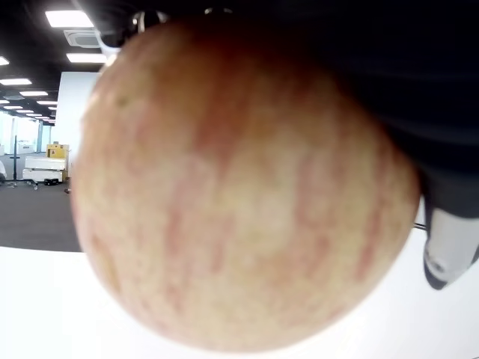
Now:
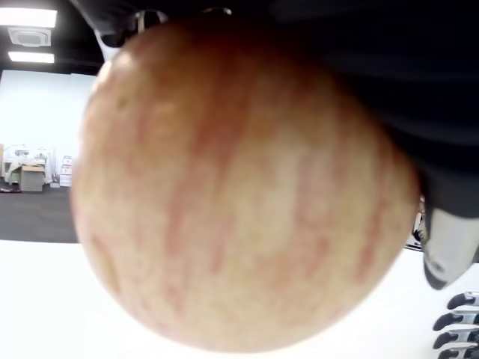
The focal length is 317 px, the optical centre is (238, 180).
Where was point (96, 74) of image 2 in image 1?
hidden
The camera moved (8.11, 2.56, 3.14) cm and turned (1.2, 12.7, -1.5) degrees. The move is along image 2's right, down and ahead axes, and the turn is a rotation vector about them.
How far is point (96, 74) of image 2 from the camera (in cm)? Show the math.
Match in image 1: hidden, so can't triangulate
Depth ≈ 453.5 cm
